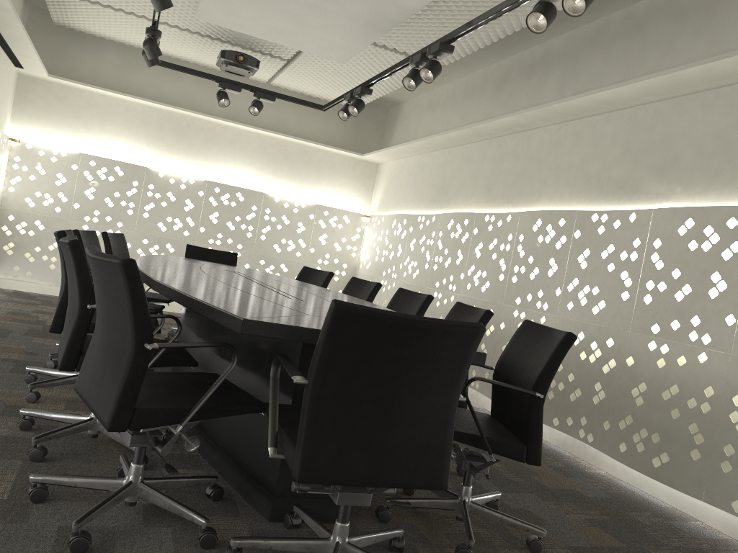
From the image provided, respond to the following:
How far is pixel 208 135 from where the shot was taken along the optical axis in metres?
6.64

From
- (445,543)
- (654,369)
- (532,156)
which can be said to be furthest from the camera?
(532,156)

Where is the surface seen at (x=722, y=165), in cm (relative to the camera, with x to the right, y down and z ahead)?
(168, -53, 305)

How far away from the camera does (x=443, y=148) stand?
5803mm

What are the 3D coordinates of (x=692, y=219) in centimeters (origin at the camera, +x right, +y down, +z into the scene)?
(154, -27, 304)

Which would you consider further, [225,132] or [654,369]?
[225,132]

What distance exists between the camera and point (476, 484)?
277cm

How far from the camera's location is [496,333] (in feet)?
14.6

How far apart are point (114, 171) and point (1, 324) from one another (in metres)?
2.29

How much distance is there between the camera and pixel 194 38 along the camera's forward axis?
5.47 meters

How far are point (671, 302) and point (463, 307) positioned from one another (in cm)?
102

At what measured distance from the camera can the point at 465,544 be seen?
1987mm

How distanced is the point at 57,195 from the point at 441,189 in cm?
361

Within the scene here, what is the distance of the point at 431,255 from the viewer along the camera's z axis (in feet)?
18.2

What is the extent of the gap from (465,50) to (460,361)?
349 cm

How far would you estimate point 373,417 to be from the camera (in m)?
1.57

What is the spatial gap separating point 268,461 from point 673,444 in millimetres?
1950

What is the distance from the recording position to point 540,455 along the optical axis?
2063 mm

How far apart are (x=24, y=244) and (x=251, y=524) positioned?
5056 mm

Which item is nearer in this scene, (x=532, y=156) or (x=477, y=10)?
(x=477, y=10)

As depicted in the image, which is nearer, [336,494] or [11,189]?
[336,494]

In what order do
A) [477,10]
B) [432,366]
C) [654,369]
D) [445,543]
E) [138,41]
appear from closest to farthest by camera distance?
[432,366]
[445,543]
[654,369]
[477,10]
[138,41]

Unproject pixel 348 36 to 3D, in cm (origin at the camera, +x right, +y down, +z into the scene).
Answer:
(-12, -141, 375)
